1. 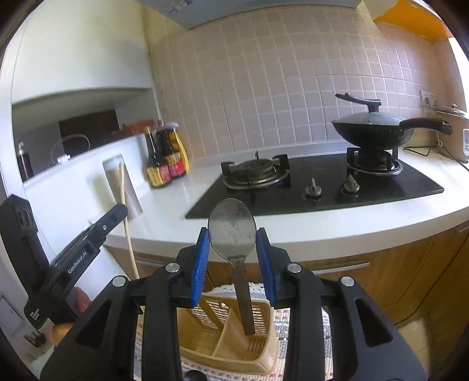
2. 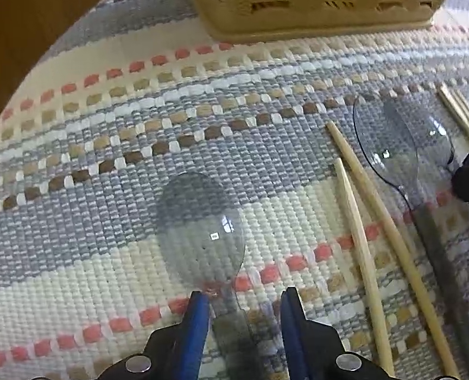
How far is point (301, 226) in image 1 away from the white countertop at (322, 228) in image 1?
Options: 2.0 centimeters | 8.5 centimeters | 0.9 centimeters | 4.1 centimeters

4.1 centimeters

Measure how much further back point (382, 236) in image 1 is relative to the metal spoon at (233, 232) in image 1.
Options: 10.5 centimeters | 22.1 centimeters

10.5 centimeters

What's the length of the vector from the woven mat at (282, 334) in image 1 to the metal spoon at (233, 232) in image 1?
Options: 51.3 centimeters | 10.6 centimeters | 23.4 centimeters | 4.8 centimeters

23.4 centimeters

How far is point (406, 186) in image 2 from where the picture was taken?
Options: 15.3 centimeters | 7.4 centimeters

15.3 centimeters

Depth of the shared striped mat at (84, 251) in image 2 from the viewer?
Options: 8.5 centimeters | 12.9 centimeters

12.9 centimeters

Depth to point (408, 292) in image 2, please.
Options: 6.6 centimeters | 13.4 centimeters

13.4 centimeters

